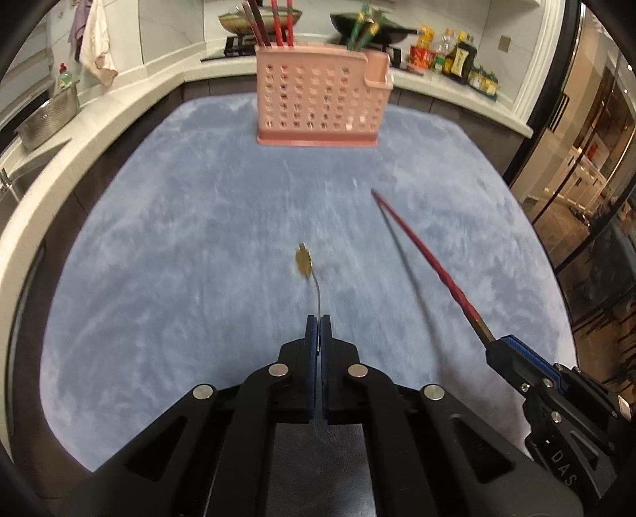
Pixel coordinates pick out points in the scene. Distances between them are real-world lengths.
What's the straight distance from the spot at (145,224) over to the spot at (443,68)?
128.8 centimeters
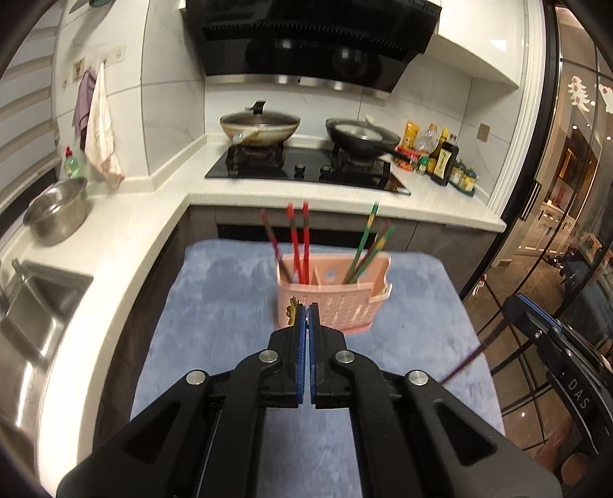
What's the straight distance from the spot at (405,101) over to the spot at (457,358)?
120.1 centimeters
